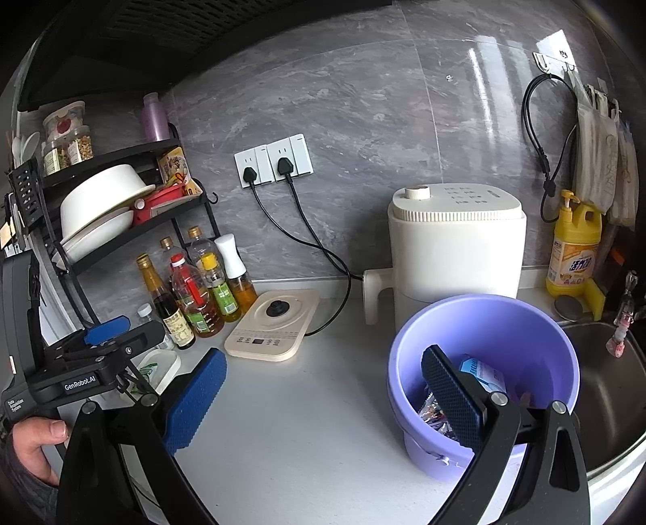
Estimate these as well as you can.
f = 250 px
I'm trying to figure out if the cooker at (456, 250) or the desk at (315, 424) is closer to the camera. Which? It's the cooker.
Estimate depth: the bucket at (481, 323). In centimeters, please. I'd say 25.3 cm.
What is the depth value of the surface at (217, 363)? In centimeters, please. 10.1 cm from the camera.
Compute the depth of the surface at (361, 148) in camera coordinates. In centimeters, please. Around 43.7 cm.
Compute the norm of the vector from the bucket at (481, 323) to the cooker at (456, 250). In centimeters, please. Around 9.4 cm, point to point.
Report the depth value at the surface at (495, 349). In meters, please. Looks like 0.250 m.
